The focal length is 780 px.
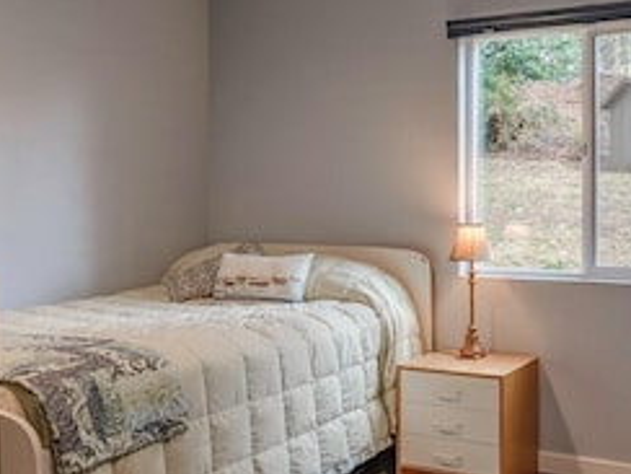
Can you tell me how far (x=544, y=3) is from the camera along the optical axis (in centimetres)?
350

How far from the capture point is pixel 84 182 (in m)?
4.17

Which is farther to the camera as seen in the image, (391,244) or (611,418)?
(391,244)

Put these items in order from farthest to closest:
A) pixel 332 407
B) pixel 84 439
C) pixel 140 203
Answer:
1. pixel 140 203
2. pixel 332 407
3. pixel 84 439

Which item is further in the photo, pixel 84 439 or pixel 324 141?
pixel 324 141

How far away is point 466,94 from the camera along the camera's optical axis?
3.78 metres

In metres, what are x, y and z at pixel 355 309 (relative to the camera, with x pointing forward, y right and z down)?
(3.54, 0.20, 0.33)

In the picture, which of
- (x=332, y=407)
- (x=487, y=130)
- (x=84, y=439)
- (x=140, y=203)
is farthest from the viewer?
(x=140, y=203)

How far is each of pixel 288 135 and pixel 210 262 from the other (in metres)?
0.85

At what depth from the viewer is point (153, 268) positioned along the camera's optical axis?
14.8ft

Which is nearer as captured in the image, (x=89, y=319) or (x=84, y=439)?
(x=84, y=439)

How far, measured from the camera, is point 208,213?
483 centimetres

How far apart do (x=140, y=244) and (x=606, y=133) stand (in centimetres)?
251

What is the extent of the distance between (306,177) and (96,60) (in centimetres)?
117

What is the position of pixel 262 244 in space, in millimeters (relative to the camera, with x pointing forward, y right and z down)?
(4400, -255, 47)

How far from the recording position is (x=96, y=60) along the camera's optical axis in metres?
4.23

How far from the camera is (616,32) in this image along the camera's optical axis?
132 inches

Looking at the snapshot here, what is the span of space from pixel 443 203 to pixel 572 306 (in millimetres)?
831

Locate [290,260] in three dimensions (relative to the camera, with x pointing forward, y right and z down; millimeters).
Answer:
(3874, -91, 116)

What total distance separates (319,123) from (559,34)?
1381mm

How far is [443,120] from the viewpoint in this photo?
382cm

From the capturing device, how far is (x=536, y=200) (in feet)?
11.9

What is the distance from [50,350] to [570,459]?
88.9 inches
